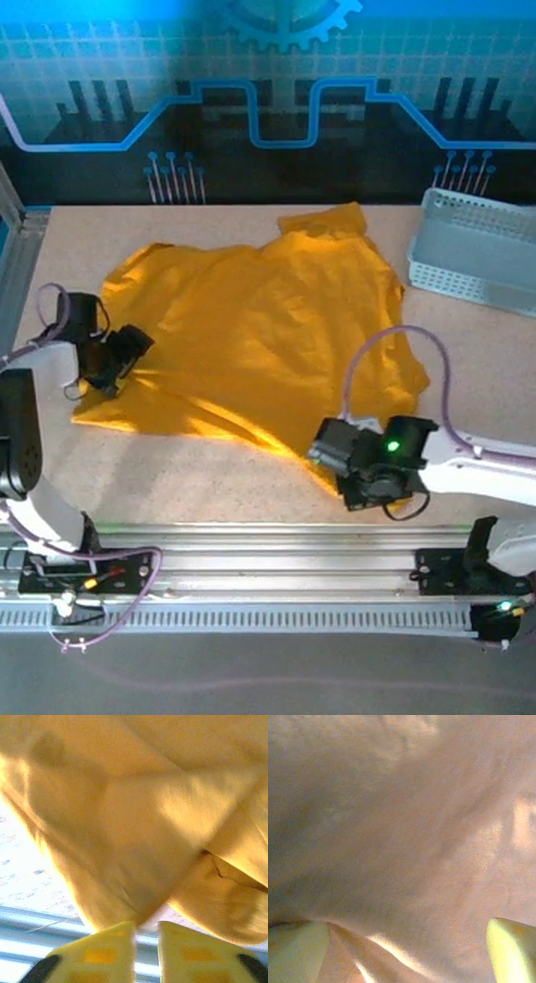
[request] What's the camera's distance to pixel x=220, y=863, in cm? Digits only.
[reply] 11.9
[request] What's the camera's distance to the t-shirt at x=132, y=826, in cm? Digits only.
[reply] 12.0
[request] What's the camera's distance to pixel x=173, y=873, in cm? Digits only.
[reply] 11.8
[request] What's the camera's distance to pixel x=236, y=887, in cm? Digits only.
[reply] 11.9
[request] What's the camera's distance to pixel x=31, y=823, in cm? Digits only.
[reply] 12.6
[request] What's the camera's distance to pixel x=98, y=786, in cm? Digits only.
[reply] 12.1
[request] depth from camera for pixel x=75, y=832
Give it in cm. Digits only.
[reply] 12.4
